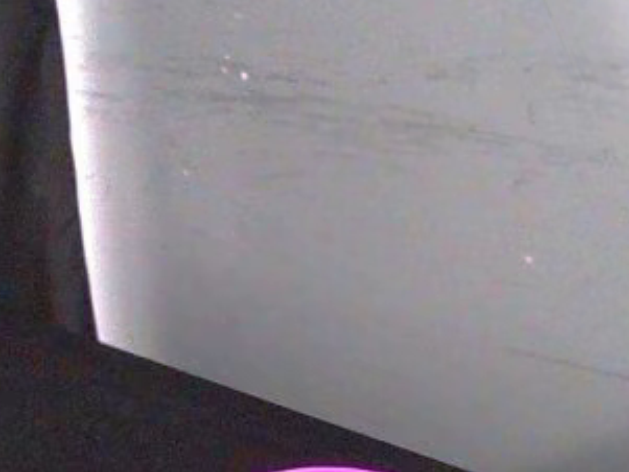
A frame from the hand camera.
Relative to the camera, the point at (389, 464) sits at a depth of 48.4 centimeters.
Measured from the camera, the closer of the point at (195, 126) and the point at (107, 324) is the point at (195, 126).
The range from the camera to the point at (166, 145) is 96.1 centimeters.
The point at (207, 174) lies at roughly 93.6 centimeters from the camera.
